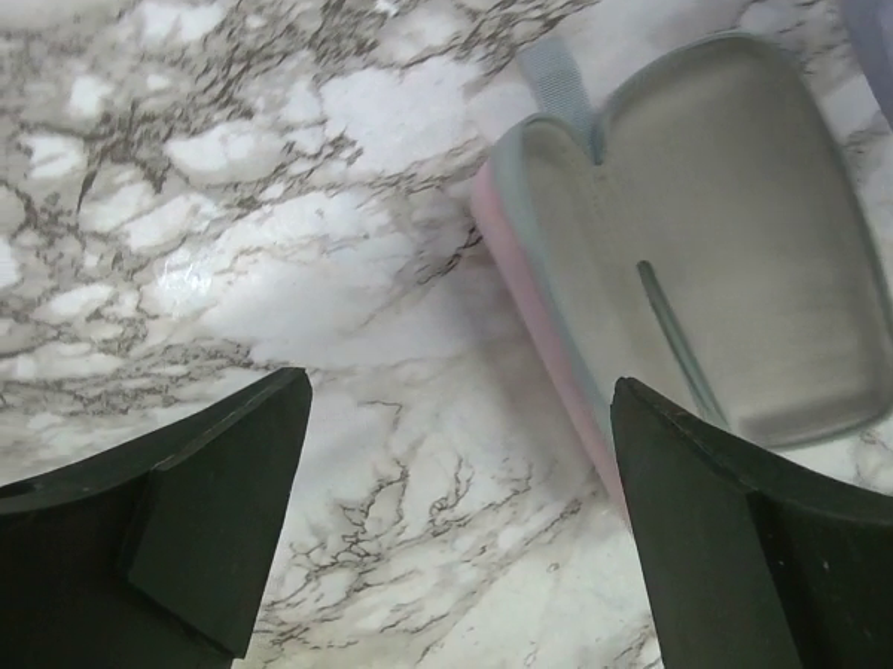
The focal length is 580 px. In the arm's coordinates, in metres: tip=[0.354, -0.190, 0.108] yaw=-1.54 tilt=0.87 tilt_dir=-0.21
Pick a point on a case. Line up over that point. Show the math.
Case: at (731, 251)
Where the gripper would land: (403, 355)
Error right in the picture ≈ 0.149 m
Error up in the picture ≈ 0.043 m
Picture right, in the arm's axes = (cos(yaw), sin(yaw)) = (cos(-1.54), sin(-1.54)) = (0.031, -1.000)
Picture up, in the arm's axes = (-sin(yaw), cos(yaw)) = (1.000, 0.031)
Move = error right · picture right + error up · picture up = 0.149 · (0.031, -1.000) + 0.043 · (1.000, 0.031) = (0.048, -0.148) m
New position = tip + move = (0.354, -0.190) + (0.048, -0.148) = (0.402, -0.338) m
Distance to move = √(0.048² + (-0.148)²) = 0.156 m
Lined up before moving (within 0.02 m)? 0.156 ≥ 0.02, so no
